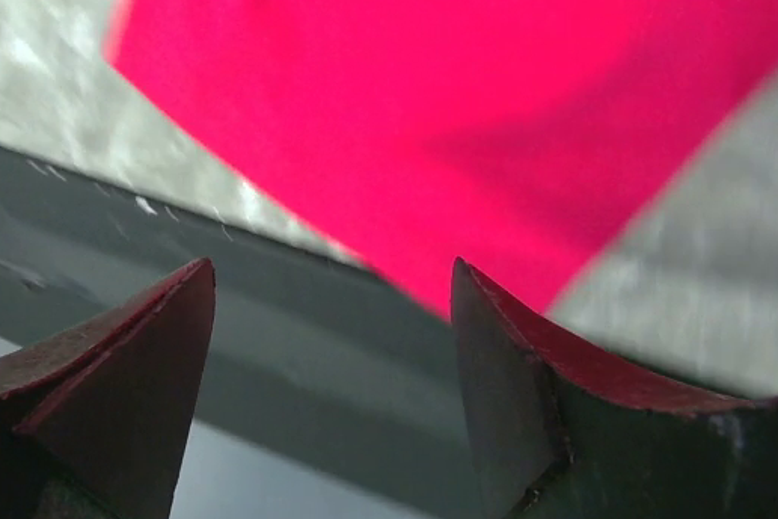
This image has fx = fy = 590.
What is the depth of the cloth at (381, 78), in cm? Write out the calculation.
True size ~ 22.2 cm
Edges: (127, 78), (765, 78)
Apparent size = 765 - 127 = 638 px
Distance = focal length * true size / apparent size = 590 * 22.2 / 638 = 20.5 cm
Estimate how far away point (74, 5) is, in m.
0.24
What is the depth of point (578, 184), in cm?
19.4
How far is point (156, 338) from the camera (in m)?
0.11
